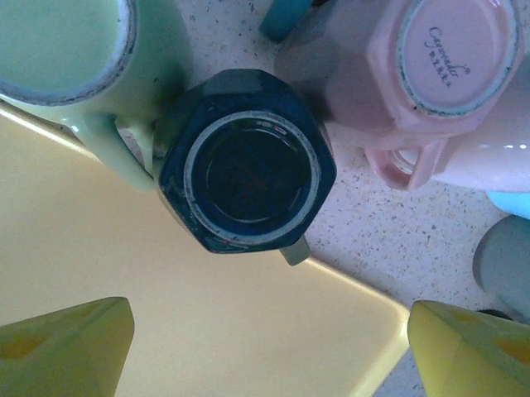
Q: Estimate the left/right move needed to align the gripper with the pale green mug located at 94,66. [inches]
A: Approximately 2.3 in left.
Q: Gripper-to-yellow tray located at 247,326 alignment offset, please. [inches]
A: 0.7 in left and 5.2 in down should do it.
Q: Seen from my wrist camera, is the pink mug located at 409,74 above or below my line, and how far? [inches]
A: 2.4 in up relative to the gripper axis.
Q: Is the pink mug located at 409,74 on the gripper's right or left side?
A: Pretty sure it's right.
